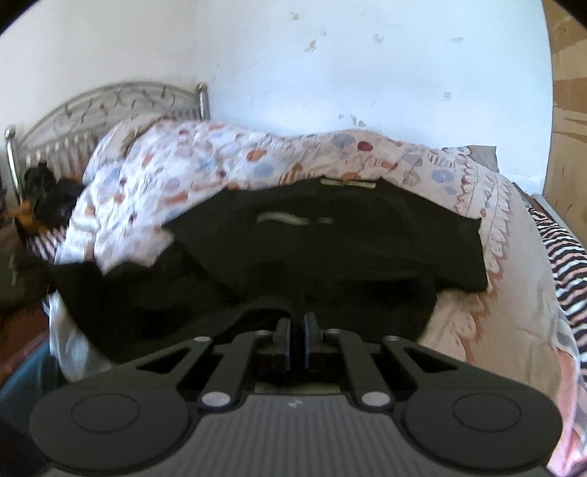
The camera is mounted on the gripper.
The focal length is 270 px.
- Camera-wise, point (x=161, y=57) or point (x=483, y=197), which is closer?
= point (x=483, y=197)
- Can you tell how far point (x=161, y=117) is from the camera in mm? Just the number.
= 1023
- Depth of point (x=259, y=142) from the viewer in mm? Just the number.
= 794
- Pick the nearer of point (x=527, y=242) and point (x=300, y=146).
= point (x=527, y=242)
